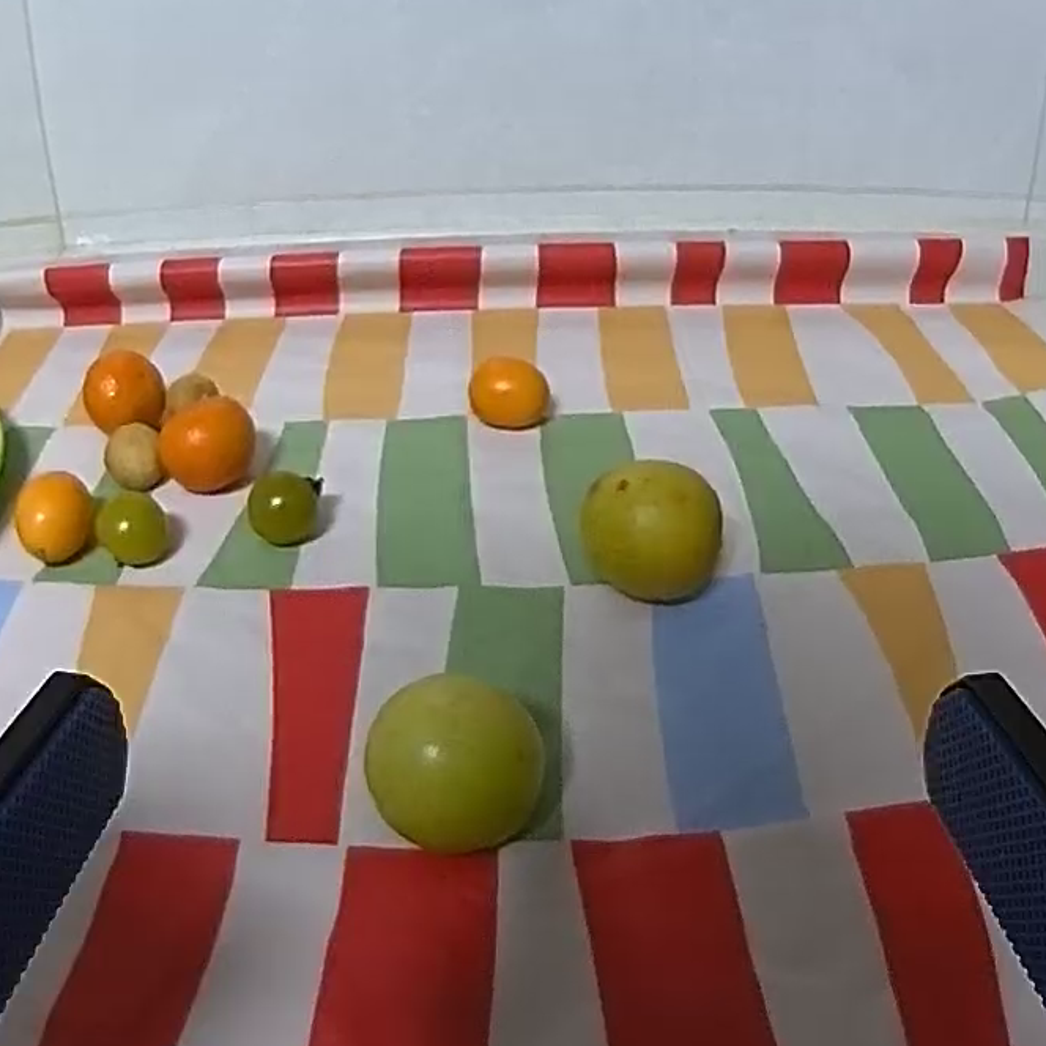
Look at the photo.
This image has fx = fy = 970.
What's the minimum gripper opening that fits around the large yellow-green fruit located at (648, 517)? Report lengths in millimeters. No need to be exact. Answer in a sentence.
It measures about 48 millimeters.
Let me know the depth of the large yellow-green fruit located at (648, 517). Report lengths in millimeters. No need to be exact. Answer in a sentence.
The large yellow-green fruit located at (648, 517) sits about 318 millimeters away.
